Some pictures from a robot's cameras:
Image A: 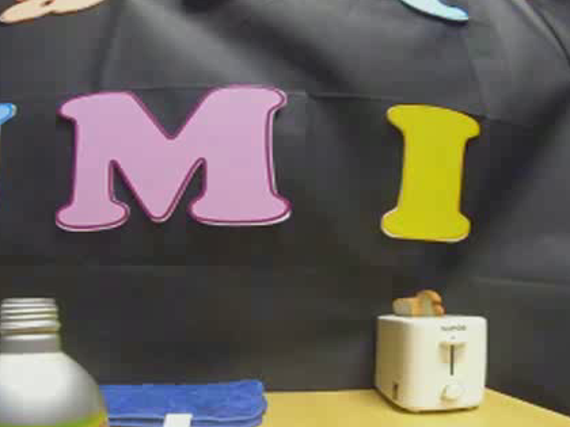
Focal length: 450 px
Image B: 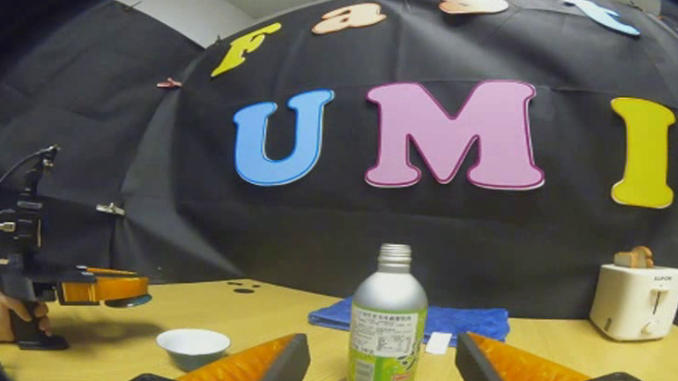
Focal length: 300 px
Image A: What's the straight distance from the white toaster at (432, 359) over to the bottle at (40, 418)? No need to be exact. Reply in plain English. It comes to 46 cm.
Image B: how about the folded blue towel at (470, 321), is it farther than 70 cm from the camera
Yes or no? No
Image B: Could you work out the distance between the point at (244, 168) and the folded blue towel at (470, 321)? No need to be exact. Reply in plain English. Approximately 68 cm.
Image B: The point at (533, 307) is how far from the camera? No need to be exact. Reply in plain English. Depth: 45 cm.
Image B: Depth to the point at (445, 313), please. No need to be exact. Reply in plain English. That's 50 cm.
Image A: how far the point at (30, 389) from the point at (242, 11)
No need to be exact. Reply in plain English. ~77 cm
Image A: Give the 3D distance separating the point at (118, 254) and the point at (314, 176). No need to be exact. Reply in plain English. ~33 cm
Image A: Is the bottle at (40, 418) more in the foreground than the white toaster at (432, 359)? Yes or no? Yes
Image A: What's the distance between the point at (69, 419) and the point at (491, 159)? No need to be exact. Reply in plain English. Looks like 73 cm.
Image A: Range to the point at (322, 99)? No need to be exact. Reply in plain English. Maybe 69 cm.
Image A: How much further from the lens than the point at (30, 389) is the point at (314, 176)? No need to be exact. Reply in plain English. About 54 cm.
